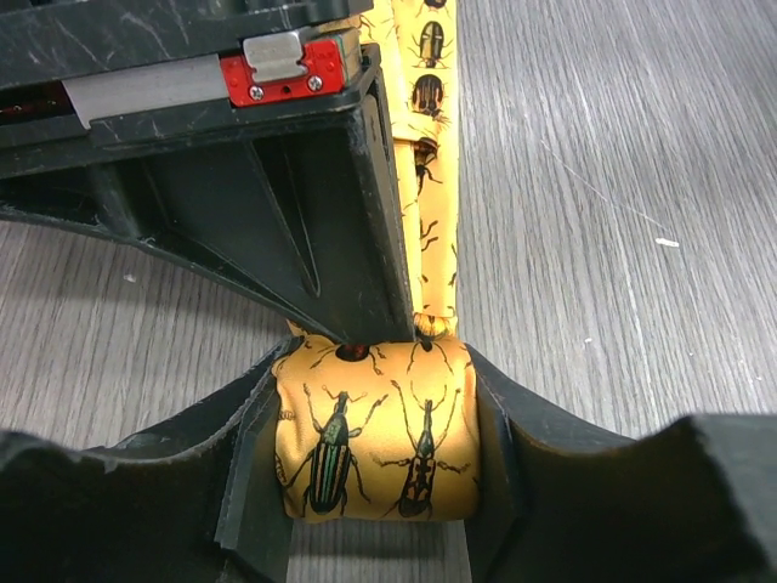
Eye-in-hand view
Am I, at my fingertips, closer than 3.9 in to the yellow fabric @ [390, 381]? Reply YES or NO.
YES
